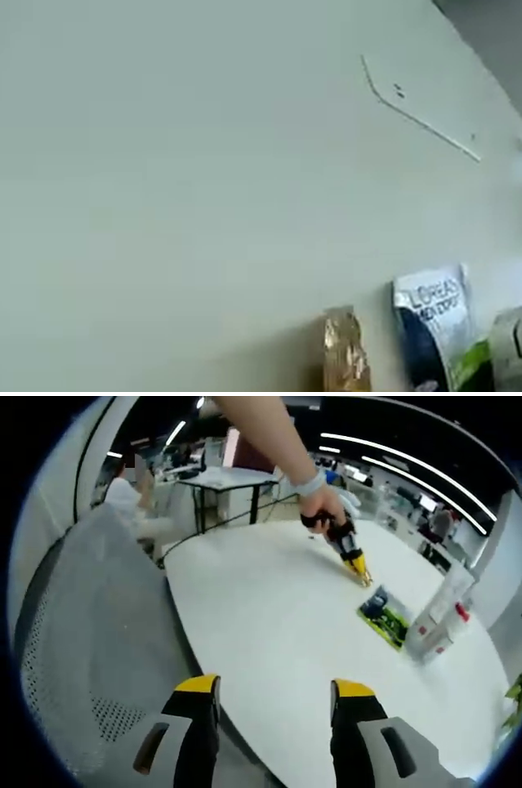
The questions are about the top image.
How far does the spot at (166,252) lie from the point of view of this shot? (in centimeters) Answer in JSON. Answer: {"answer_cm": 12.4}
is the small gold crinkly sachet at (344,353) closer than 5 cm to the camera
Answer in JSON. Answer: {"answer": false}
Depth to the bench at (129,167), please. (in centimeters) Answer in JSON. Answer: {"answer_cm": 12.8}
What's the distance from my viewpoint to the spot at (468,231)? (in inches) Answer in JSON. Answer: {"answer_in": 11.6}
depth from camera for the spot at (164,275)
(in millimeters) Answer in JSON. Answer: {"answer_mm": 120}
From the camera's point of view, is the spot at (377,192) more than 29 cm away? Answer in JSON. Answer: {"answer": false}
